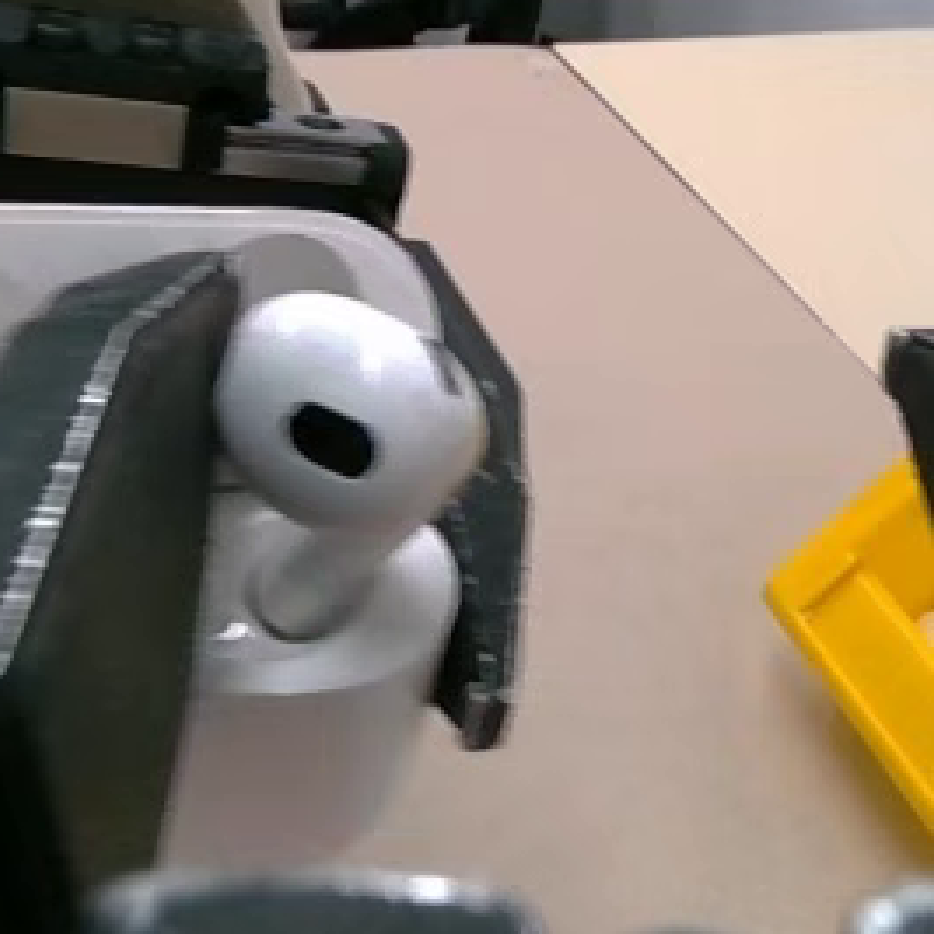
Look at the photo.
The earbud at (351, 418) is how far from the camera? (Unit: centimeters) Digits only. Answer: 9.1
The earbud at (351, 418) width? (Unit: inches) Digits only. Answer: 0.7
